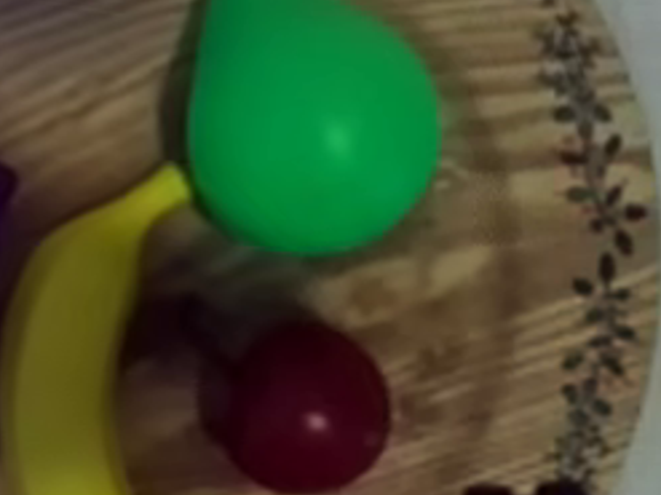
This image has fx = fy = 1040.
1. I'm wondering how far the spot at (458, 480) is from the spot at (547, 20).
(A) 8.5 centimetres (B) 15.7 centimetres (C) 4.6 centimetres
B
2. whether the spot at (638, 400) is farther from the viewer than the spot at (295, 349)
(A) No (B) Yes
B
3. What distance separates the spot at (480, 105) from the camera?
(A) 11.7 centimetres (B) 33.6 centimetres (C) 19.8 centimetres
B
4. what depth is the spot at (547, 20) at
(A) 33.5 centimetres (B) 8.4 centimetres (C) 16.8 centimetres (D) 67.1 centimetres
A
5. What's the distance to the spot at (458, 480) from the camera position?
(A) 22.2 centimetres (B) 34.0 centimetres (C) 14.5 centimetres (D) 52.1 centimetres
B
